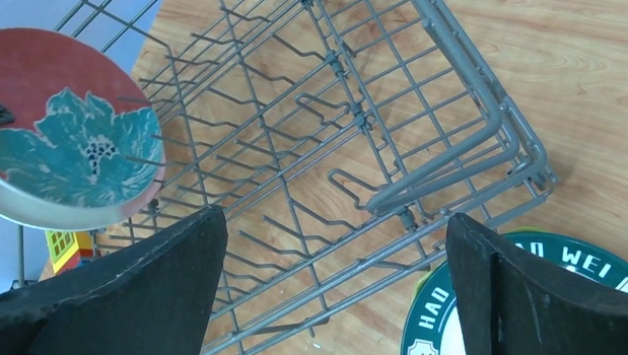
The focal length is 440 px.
Query: Identify whichever of the spot at pixel (x=357, y=51) and the spot at pixel (x=299, y=14) lies farther from the camera.
(A) the spot at pixel (x=299, y=14)
(B) the spot at pixel (x=357, y=51)
Result: (A) the spot at pixel (x=299, y=14)
Query: Identify whichever of the spot at pixel (x=419, y=327) and the spot at pixel (x=13, y=41) lies farther from the camera.
(A) the spot at pixel (x=419, y=327)
(B) the spot at pixel (x=13, y=41)
Result: (B) the spot at pixel (x=13, y=41)
Query: Identify whichever of the spot at pixel (x=273, y=53) and the spot at pixel (x=427, y=146) lies farther from the camera.
(A) the spot at pixel (x=427, y=146)
(B) the spot at pixel (x=273, y=53)
Result: (B) the spot at pixel (x=273, y=53)
Query: Quick one: depth of the spot at pixel (x=279, y=250)?
(A) 499 millimeters
(B) 241 millimeters
(C) 1032 millimeters
Result: (A) 499 millimeters
Query: What distance separates the spot at pixel (x=279, y=250) from the spot at pixel (x=13, y=41)?
(A) 740 millimeters
(B) 351 millimeters
Result: (B) 351 millimeters
Query: How far is the spot at pixel (x=357, y=51) away from the spot at pixel (x=299, y=14)?
(A) 67 millimeters
(B) 417 millimeters
(C) 123 millimeters
(D) 227 millimeters
Result: (C) 123 millimeters
Query: Please compute the straight-line distance between the spot at pixel (x=419, y=327) and the spot at pixel (x=427, y=146).
(A) 374 millimeters
(B) 172 millimeters
Result: (B) 172 millimeters
